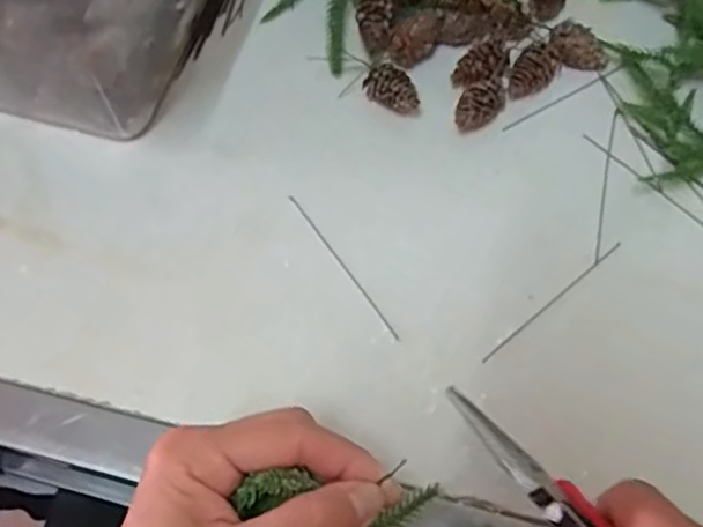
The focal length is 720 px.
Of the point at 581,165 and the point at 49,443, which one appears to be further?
the point at 581,165

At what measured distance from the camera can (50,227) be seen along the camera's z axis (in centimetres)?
39.4

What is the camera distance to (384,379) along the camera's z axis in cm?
35.4

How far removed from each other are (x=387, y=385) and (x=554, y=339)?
0.086 m

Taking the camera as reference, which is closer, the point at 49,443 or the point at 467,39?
the point at 49,443

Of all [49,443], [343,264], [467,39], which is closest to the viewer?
[49,443]

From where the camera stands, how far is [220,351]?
0.366 metres

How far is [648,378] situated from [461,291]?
9.8 cm

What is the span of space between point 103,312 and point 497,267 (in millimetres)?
207

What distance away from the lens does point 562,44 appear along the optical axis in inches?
16.37

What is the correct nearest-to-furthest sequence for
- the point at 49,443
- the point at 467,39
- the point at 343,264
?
the point at 49,443 → the point at 343,264 → the point at 467,39

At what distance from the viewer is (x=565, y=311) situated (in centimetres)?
36.7

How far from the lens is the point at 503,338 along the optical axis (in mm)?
362

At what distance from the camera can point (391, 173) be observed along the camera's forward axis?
408mm

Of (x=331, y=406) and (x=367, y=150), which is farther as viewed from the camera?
(x=367, y=150)

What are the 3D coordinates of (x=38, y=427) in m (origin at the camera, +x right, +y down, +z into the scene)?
(-0.151, 0.079, 0.347)

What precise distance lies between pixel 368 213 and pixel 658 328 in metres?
0.160

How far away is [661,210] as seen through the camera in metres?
0.389

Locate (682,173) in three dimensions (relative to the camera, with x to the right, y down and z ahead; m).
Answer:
(0.180, -0.049, 0.396)

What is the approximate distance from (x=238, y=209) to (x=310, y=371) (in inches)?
4.02

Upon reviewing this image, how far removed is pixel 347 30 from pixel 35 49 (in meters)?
0.180

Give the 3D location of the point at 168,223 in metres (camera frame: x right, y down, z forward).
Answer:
(-0.101, -0.022, 0.399)

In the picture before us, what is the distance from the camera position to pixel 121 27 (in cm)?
36.3
